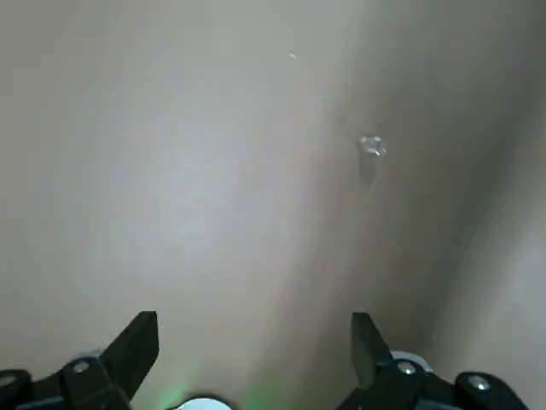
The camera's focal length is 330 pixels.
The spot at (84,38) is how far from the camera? About 21.6 in.
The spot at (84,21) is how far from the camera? About 21.4 in.
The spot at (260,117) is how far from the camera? About 22.7 in.
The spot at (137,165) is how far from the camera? About 23.5 in.
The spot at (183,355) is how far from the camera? About 26.8 in.
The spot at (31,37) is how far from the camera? About 21.6 in.
